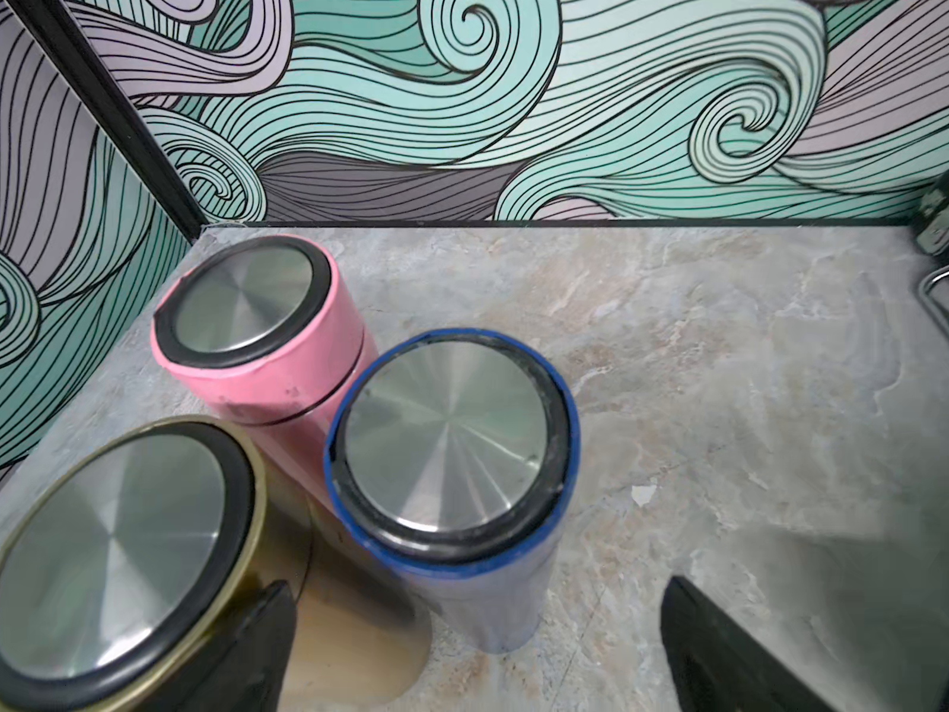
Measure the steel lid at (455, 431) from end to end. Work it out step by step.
Physical span ~ 5.4 cm
Endpoints: (424, 559), (479, 336)
Apparent span = sqrt((479 - 424)**2 + (559 - 336)**2) = 230 px
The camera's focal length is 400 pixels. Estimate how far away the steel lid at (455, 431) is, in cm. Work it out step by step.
Distance = focal length * physical span / apparent span = 400 * 5.4 / 230 = 9.4 cm
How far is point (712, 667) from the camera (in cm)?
7.4
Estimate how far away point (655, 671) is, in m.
0.242
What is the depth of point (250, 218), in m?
0.602
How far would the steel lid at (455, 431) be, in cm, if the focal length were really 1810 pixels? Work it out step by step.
Distance = focal length * physical span / apparent span = 1810 * 5.4 / 230 = 42.5 cm
